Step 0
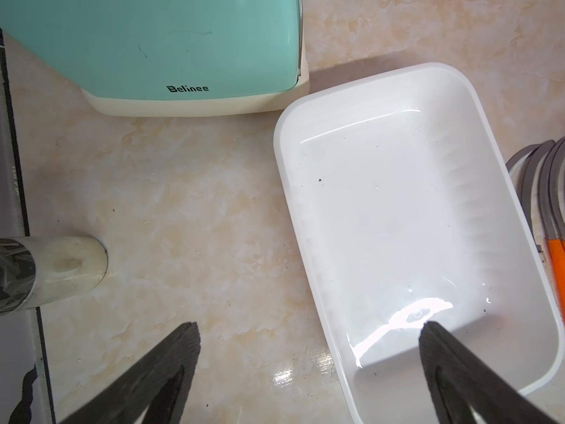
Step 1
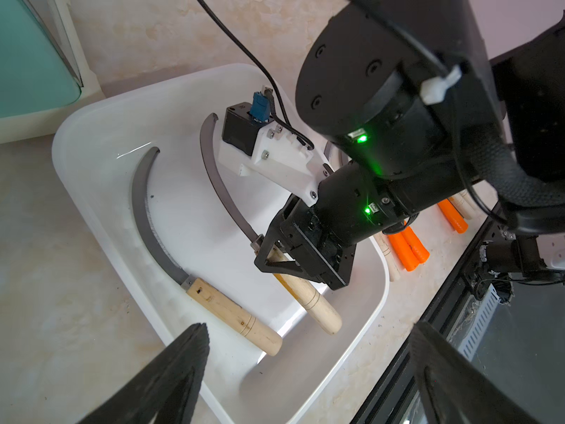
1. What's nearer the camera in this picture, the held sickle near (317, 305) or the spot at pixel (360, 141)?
the spot at pixel (360, 141)
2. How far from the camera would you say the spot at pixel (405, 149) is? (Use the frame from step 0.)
31.6 cm
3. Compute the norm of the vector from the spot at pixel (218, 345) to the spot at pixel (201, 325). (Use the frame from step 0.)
3.1 cm
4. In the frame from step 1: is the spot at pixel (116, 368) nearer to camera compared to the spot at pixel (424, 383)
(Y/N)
N
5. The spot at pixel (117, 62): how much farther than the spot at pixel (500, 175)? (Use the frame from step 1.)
22.8 cm
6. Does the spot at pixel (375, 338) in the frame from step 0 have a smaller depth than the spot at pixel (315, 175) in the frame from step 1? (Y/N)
N
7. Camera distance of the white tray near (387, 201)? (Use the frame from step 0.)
31.1 cm
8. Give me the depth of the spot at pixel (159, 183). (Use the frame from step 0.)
32.1 cm
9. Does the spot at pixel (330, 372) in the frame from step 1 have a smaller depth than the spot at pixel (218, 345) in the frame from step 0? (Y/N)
Y
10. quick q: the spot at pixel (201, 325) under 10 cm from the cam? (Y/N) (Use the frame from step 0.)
N
